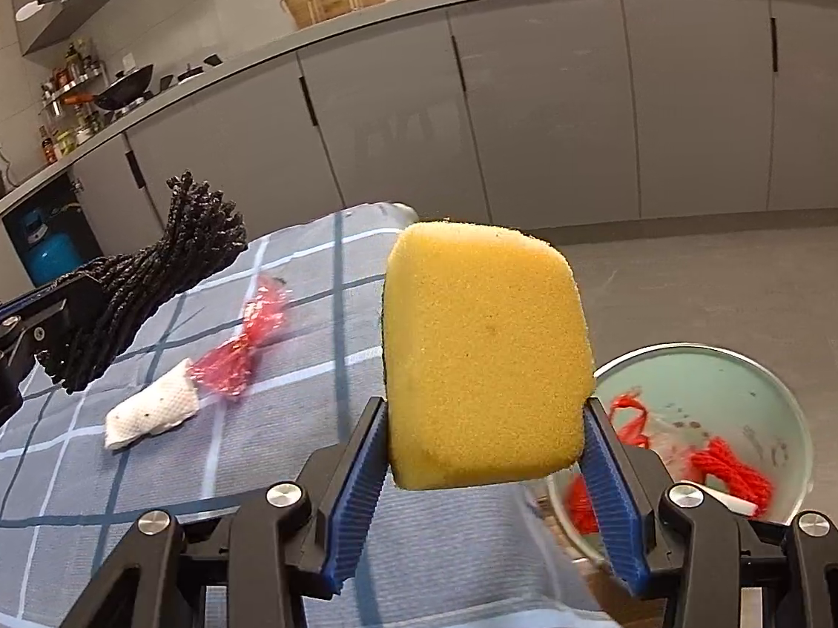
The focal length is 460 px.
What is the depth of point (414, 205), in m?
1.289
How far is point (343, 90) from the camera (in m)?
1.100
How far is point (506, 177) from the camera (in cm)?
120.7
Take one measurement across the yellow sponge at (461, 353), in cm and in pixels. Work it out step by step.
Real size ~ 5.3 cm
Opposite edges: (384, 358), (590, 346)
Apparent size = sqrt((590 - 384)**2 + (358 - 346)**2) = 206 px
